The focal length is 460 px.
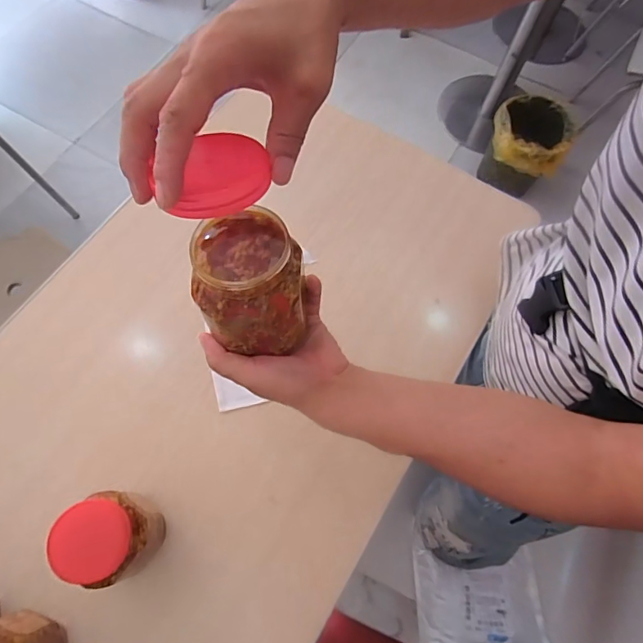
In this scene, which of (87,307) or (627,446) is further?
(87,307)

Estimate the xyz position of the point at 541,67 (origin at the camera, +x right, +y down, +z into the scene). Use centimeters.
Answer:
(89.7, -103.7, 185.9)

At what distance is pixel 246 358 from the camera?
0.365 m

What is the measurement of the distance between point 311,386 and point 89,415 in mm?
340

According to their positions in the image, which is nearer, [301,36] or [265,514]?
[301,36]

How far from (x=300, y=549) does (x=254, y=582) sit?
61 millimetres

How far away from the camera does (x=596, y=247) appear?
350 millimetres

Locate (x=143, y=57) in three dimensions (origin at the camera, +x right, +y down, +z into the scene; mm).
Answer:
(-715, -1061, 1830)

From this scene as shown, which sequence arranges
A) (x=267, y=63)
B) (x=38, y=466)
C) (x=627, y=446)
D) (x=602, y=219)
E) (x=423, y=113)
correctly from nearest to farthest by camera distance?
(x=267, y=63), (x=627, y=446), (x=602, y=219), (x=38, y=466), (x=423, y=113)

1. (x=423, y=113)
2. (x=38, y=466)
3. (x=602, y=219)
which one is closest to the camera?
(x=602, y=219)

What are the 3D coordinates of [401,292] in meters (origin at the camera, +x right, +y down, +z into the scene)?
(0.114, -0.041, 0.648)

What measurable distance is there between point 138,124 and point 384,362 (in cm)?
43.9

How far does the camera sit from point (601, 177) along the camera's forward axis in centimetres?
33.7

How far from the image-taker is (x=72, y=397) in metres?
0.562

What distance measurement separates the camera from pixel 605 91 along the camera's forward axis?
5.356ft

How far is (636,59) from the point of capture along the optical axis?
4.050 ft

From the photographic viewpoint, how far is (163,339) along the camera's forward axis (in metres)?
0.604

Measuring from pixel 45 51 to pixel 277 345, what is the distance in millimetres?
1913

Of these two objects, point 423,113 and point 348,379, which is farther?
point 423,113

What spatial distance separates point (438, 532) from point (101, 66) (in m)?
1.970

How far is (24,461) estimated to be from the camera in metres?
0.529

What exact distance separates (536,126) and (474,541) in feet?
4.347

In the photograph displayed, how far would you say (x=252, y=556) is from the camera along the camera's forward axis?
1.706 ft
